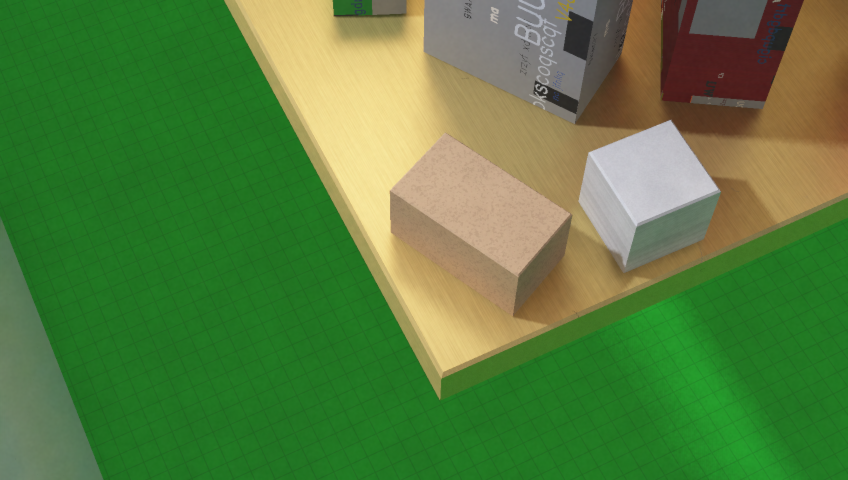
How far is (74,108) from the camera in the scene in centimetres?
173.0

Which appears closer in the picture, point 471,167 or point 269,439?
point 471,167

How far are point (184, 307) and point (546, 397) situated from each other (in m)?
0.432

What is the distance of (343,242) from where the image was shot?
5.360ft

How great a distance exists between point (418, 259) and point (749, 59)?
0.200 meters

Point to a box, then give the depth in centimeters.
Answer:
[479,223], 65.0 centimeters

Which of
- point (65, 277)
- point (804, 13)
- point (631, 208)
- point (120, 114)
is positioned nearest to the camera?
point (631, 208)

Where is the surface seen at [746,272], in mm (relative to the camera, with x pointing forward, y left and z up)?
(1619, -384, -39)

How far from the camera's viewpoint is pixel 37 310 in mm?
1582

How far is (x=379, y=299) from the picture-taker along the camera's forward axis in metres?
1.595

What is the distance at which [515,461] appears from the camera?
1.494m

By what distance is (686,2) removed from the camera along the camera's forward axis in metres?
0.671

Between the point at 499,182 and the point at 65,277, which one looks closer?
the point at 499,182

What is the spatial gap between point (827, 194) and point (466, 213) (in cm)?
19.9

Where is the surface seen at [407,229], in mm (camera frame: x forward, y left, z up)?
(678, 8, 5)

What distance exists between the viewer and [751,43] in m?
0.691

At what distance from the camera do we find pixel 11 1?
181.9 centimetres

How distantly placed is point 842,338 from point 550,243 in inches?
40.31
